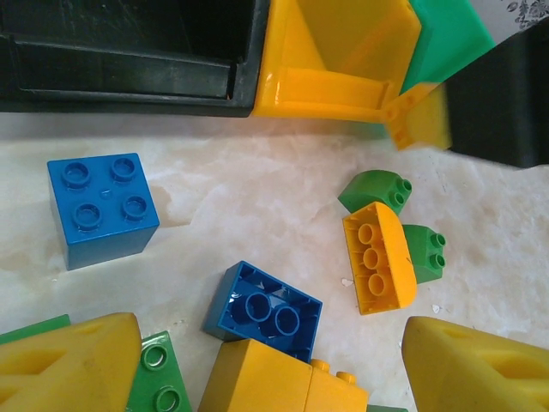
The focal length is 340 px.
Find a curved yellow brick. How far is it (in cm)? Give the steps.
Pixel: (377, 270)
Edge pixels: (370, 203), (390, 309)
Size in the image = √((390 − 370)² + (309 − 203)²) = 108 px
True size ≈ 6.4 cm
Depth = focal length × true size / size in the image = 340 × 6.4 / 108 = 20.1 cm
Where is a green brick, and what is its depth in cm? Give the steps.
Pixel: (426, 253)
Edge pixels: (422, 226), (435, 279)
Size in the image = √((435 − 422)² + (279 − 226)²) = 55 px
True size ≈ 3.6 cm
Depth = focal length × true size / size in the image = 340 × 3.6 / 55 = 22.3 cm
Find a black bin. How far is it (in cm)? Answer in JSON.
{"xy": [129, 52], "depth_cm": 14.2}
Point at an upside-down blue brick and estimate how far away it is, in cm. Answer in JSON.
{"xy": [266, 309], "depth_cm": 15.5}
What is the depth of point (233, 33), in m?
0.173
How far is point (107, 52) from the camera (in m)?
0.137
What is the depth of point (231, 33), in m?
0.175
